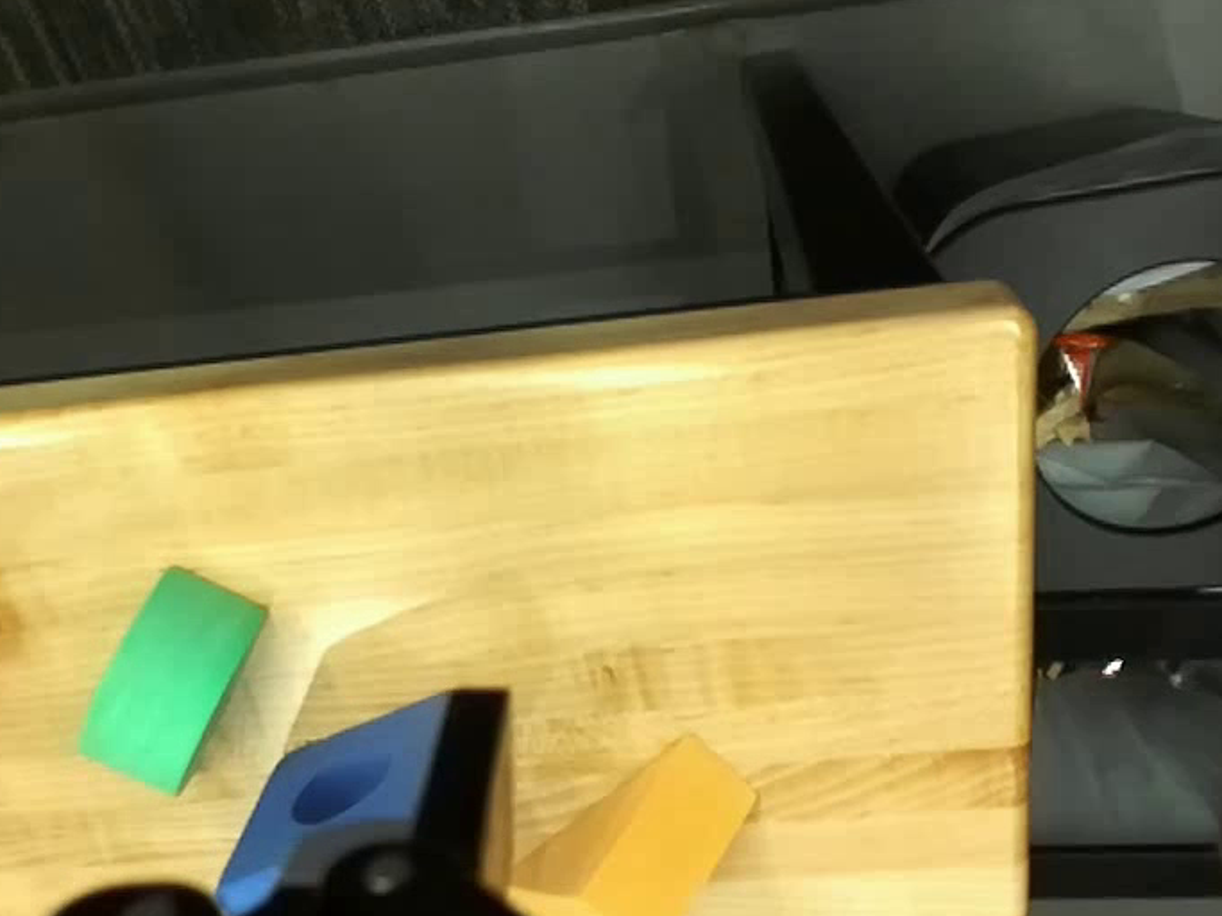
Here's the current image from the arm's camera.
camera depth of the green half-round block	43.0 centimeters
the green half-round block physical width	3.8 centimeters
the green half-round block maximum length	7.1 centimeters
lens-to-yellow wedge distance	45.6 centimeters
